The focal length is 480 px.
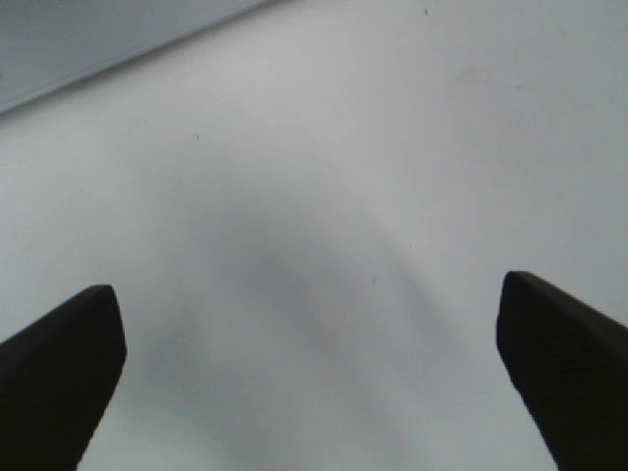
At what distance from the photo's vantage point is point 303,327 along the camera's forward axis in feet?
0.774

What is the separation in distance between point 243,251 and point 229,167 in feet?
0.155

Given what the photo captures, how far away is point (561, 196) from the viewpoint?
28.1cm

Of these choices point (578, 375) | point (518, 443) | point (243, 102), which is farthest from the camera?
point (243, 102)

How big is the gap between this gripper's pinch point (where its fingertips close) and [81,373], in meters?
0.051

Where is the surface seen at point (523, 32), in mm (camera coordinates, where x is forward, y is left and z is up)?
(317, -137, 117)

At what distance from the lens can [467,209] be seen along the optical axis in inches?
10.62

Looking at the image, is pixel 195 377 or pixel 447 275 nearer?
pixel 195 377

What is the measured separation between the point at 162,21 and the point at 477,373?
0.827 feet

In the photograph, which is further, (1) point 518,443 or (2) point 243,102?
(2) point 243,102

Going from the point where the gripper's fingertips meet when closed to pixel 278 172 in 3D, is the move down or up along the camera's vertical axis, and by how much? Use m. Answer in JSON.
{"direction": "up", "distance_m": 0.054}

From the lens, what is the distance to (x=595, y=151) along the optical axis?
29.4 cm

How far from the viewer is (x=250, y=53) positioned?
0.285 metres

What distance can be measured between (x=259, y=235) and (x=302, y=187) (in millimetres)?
36

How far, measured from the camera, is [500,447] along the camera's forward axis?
0.231 meters

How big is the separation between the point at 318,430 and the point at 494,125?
197 mm

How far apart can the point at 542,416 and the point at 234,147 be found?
19.9 centimetres

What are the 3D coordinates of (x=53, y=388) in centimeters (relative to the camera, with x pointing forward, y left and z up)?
(9.1, 4.8, -3.2)

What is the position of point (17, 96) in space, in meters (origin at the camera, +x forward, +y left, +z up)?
(0.254, 0.153, 0.061)

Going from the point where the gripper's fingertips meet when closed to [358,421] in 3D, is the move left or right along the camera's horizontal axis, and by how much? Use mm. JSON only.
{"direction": "right", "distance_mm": 22}

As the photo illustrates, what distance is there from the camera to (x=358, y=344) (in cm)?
23.7

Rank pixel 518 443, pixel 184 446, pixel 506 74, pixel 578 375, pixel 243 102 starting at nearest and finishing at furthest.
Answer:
1. pixel 578 375
2. pixel 184 446
3. pixel 518 443
4. pixel 243 102
5. pixel 506 74

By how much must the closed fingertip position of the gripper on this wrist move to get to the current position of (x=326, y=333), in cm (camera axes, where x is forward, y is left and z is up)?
(11.6, -0.7, -2.6)

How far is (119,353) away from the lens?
0.119 m

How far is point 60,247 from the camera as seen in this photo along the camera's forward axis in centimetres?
23.4

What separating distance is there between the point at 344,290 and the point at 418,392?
0.193 feet

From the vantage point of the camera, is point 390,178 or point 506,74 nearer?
point 390,178
